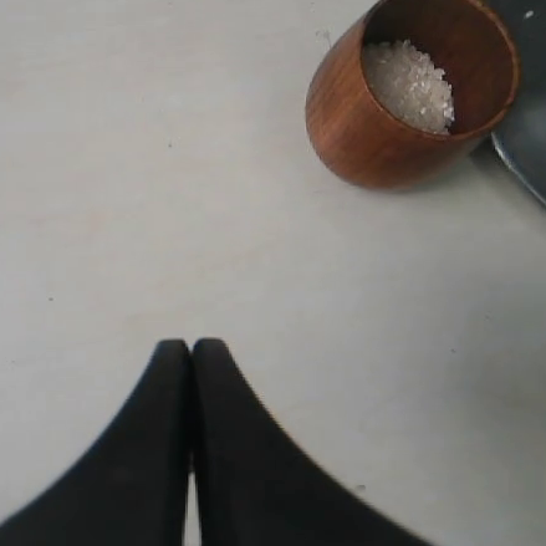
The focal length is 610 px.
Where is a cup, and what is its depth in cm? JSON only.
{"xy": [366, 146], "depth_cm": 25.2}
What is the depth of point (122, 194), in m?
0.296
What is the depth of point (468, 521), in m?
0.277
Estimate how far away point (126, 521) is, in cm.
6.2
